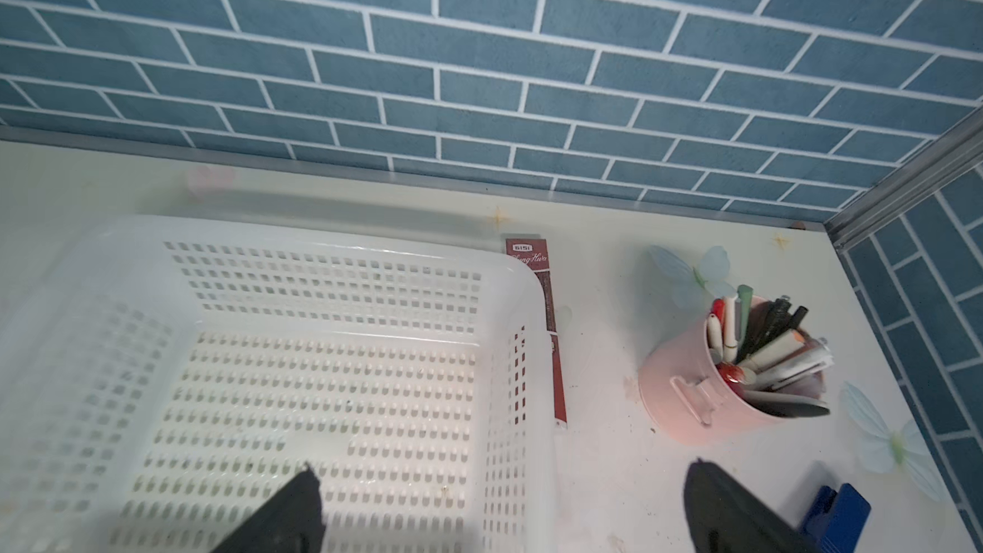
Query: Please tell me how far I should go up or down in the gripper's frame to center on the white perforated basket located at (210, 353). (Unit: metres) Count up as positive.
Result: -0.132
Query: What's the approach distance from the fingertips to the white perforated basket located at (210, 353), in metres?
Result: 0.208
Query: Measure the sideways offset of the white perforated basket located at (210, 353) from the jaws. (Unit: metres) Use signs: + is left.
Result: 0.262
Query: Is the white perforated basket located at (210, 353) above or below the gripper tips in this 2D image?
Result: above
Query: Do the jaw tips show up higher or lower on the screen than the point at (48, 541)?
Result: higher
